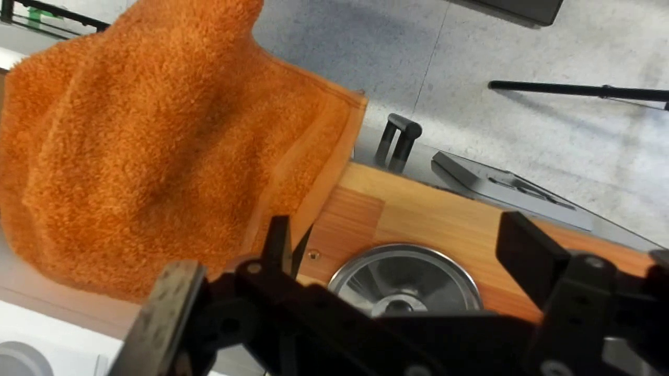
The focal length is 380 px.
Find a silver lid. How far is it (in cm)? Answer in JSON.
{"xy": [415, 278], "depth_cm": 23.3}
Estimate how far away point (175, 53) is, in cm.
20.4
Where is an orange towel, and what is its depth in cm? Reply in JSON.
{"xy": [172, 157], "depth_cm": 20.8}
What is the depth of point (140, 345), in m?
0.083
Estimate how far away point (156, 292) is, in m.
0.101
